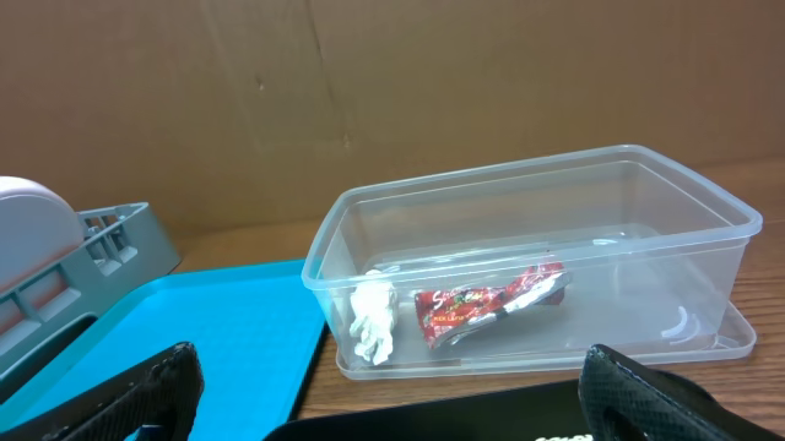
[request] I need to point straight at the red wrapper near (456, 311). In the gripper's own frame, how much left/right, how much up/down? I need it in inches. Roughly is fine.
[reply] 2 right / 5 down
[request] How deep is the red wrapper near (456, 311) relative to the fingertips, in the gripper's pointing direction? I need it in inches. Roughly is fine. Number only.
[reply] 7
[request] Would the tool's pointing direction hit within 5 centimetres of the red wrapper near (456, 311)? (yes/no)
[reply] no
